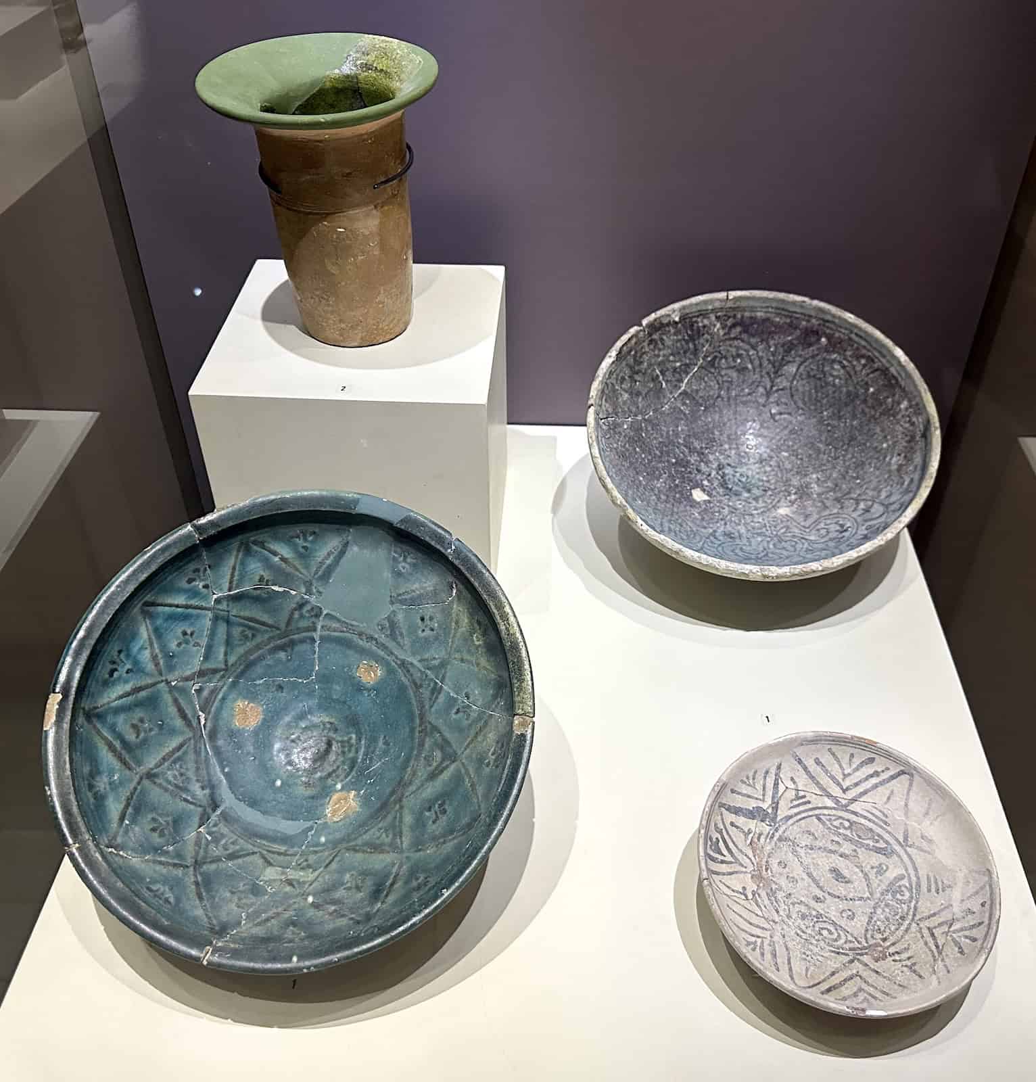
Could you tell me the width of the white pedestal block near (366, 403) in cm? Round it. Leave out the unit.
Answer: 24
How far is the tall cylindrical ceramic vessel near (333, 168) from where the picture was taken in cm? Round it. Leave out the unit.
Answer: 113
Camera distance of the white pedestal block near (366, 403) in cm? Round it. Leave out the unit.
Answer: 119
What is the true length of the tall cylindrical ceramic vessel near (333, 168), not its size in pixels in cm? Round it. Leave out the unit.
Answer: 22
